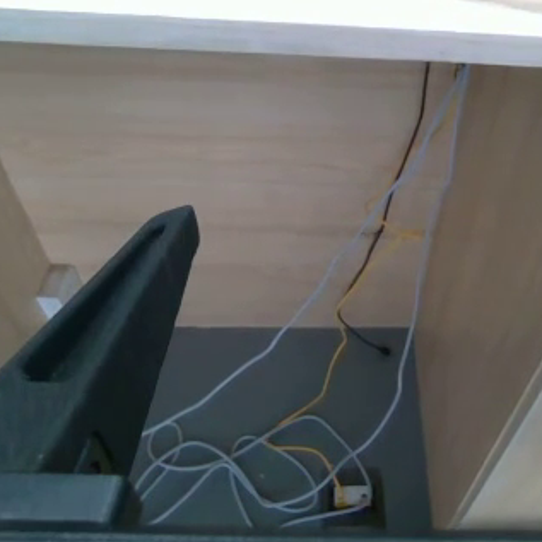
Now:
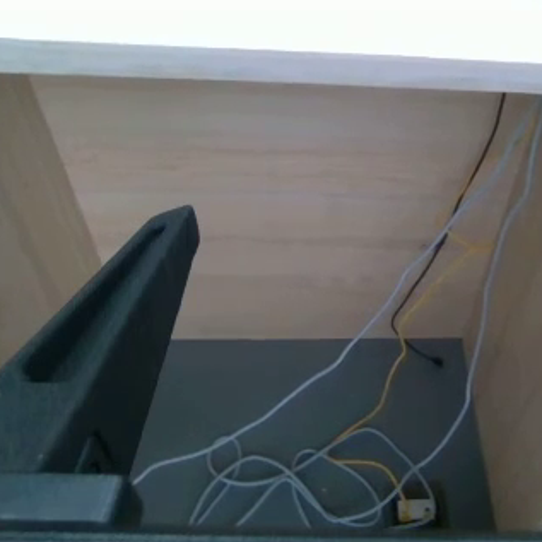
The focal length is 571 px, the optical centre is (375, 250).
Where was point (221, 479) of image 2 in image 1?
[159, 464]
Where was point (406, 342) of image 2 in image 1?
[349, 331]
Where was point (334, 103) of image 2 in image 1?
[257, 88]
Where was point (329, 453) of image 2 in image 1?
[268, 440]
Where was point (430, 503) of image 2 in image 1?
[366, 489]
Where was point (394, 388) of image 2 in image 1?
[339, 377]
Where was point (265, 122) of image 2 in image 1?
[191, 106]
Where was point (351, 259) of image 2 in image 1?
[291, 246]
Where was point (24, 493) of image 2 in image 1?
on the gripper
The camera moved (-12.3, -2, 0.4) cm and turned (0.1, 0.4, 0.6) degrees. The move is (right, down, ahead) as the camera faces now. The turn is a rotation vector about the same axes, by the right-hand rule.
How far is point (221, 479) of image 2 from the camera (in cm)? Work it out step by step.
In image 1: (159, 464)
Lens distortion: small
Corrected for the turn = (159, 464) rotated by (-0.1, -0.4, -0.6) degrees = (157, 468)
Disparity in x = 157 - 221 = -64 px
Pixels from centre = 157 - 375 = -218 px
Depth = (focal length · move right - pixels from centre · move ahead) / disparity = (571 · (-12.3) - (-218) · 0.4) / (-64) = (-7023.3 - (-87.2)) / (-64) = -6936.1 / (-64) = 108.4 cm
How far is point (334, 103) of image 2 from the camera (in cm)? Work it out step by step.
In image 1: (257, 88)
Lens distortion: small
Corrected for the turn = (257, 88) rotated by (-0.1, -0.4, -0.6) degrees = (251, 90)
Disparity in x = 251 - 334 = -83 px
Pixels from centre = 251 - 375 = -124 px
Depth = (focal length · move right - pixels from centre · move ahead) / disparity = (571 · (-12.3) - (-124) · 0.4) / (-83) = (-7023.3 - (-49.6)) / (-83) = -6973.7 / (-83) = 84.0 cm
